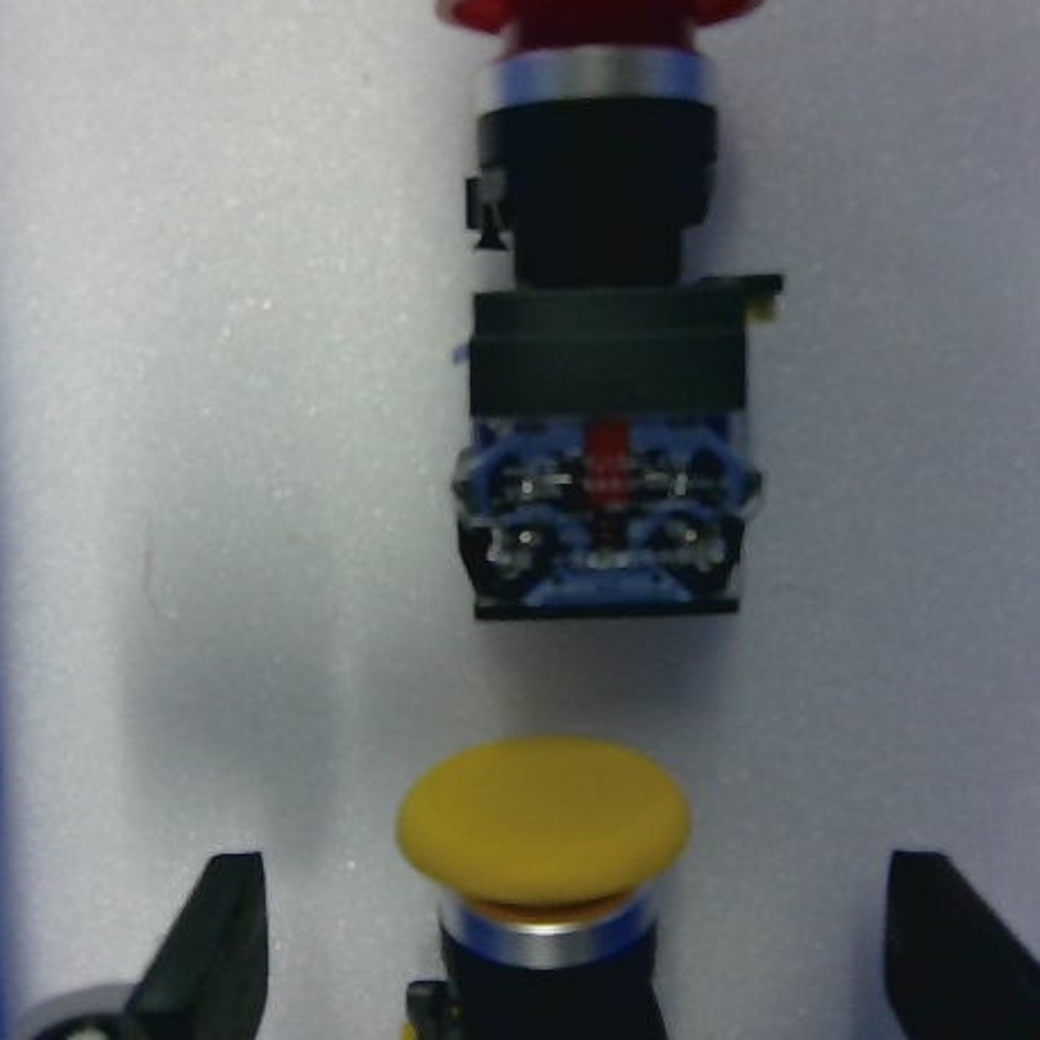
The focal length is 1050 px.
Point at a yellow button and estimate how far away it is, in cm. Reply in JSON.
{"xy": [532, 823], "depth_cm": 13.6}
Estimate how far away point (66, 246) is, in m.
0.15
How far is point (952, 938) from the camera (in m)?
0.13
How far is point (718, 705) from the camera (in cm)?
15.8
